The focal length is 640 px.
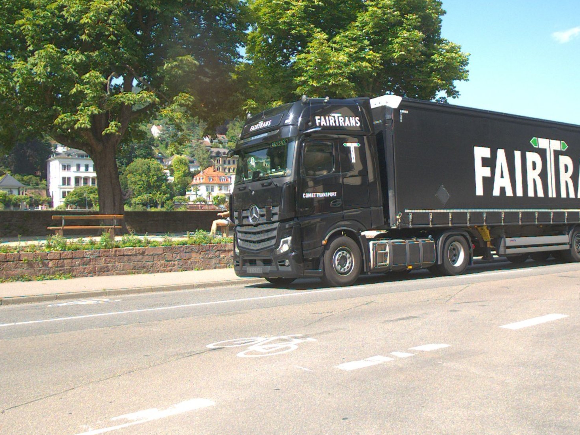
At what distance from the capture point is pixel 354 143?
45.0 ft

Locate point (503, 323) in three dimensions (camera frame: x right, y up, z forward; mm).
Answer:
(2897, -1375, 8539)

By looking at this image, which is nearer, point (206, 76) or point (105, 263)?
point (105, 263)

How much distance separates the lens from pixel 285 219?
43.1 feet

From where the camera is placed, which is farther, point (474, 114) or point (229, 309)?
point (474, 114)

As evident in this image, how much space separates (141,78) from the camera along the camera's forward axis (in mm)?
24437

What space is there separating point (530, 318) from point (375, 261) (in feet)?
17.2

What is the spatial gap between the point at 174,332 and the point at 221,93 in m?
17.5

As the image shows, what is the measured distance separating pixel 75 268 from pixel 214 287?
3794 mm

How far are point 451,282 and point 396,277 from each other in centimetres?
191

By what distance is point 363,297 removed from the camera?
1115cm

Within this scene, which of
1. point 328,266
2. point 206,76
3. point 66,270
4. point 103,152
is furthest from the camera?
point 206,76

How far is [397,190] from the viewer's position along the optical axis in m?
14.5

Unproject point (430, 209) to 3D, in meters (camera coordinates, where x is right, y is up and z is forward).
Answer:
(3.31, 0.18, 14.97)

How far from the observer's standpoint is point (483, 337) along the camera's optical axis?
7.71 meters

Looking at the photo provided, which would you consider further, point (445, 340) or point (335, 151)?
point (335, 151)

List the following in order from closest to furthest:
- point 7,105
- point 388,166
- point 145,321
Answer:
point 145,321
point 388,166
point 7,105

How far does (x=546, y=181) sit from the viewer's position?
17972 mm

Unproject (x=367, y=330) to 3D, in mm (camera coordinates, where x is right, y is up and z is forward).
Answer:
(1002, -1402, 8277)

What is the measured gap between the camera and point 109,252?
16.6m

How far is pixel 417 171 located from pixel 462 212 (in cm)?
182

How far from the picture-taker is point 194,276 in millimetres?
16178

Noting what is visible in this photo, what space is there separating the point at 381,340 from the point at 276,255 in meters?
6.14
